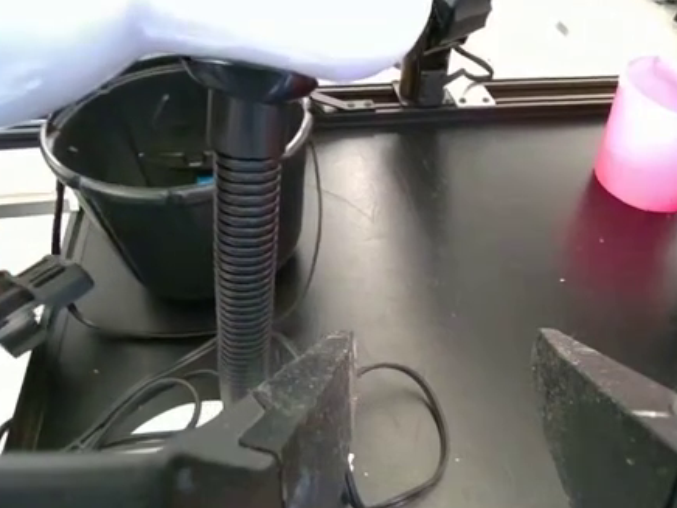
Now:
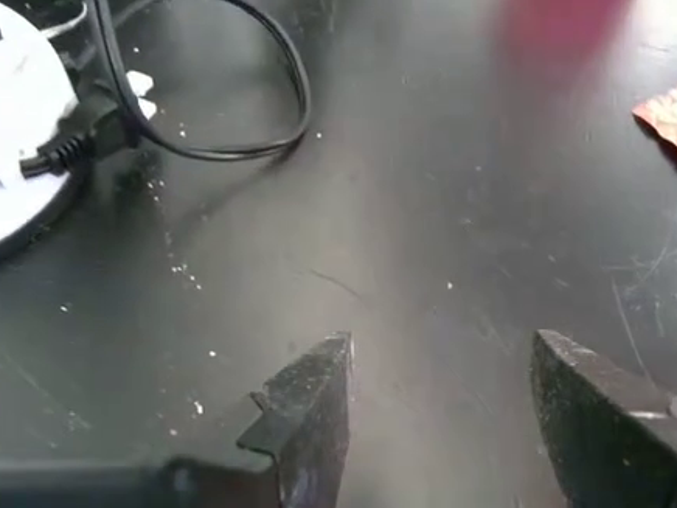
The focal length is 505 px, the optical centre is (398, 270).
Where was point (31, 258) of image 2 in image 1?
out of view
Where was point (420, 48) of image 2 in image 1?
[516, 363]
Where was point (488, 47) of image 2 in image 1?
hidden
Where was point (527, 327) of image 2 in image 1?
out of view
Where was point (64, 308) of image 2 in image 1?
out of view
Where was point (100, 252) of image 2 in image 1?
out of view
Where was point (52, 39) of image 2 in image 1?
hidden
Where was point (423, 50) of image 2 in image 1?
[519, 364]
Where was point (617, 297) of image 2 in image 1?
out of view
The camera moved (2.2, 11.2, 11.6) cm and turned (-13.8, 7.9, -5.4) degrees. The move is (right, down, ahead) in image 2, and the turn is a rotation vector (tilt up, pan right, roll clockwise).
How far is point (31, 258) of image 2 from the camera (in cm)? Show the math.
In image 1: out of view, so can't triangulate
Depth by eye ≈ 18.4 cm
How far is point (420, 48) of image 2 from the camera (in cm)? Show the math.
In image 1: (516, 363)
Lens distortion: small
Without the rotation = (516, 363) rotated by (13.8, -7.9, 5.4) degrees = (440, 247)
Shift in y = 247 - 48 = 199 px
Pixels from centre = 247 - 270 = -23 px
Depth = (focal length × move down - pixels from centre × move ahead) / shift = (505 × 11.2 - (-23) × 11.6) / 199 = (5656 - (-266.8)) / 199 = 5922.8 / 199 = 29.8 cm
